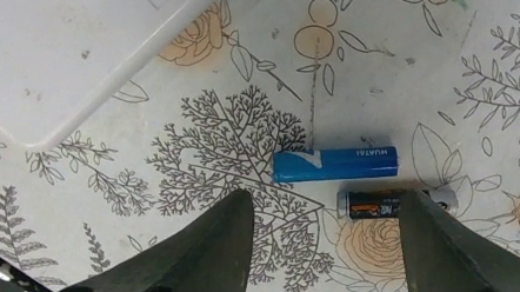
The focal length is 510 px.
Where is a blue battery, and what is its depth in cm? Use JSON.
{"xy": [370, 161], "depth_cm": 17.0}
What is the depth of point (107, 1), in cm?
14.0
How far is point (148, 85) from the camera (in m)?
0.168
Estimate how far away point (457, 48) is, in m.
0.167
